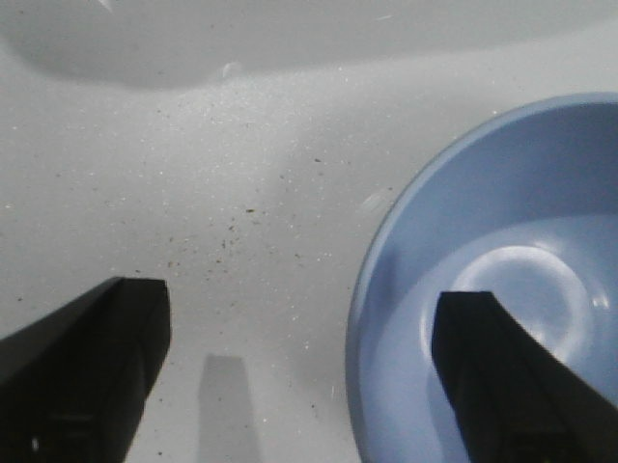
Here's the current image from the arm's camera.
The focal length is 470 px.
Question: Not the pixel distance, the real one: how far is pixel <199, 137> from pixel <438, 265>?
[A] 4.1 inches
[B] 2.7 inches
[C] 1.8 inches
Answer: [A] 4.1 inches

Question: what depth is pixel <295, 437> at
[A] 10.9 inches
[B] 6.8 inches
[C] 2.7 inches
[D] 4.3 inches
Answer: [B] 6.8 inches

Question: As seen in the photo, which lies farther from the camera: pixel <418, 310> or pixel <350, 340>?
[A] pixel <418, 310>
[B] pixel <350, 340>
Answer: [A] pixel <418, 310>

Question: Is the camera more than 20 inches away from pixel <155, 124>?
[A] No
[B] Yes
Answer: [A] No

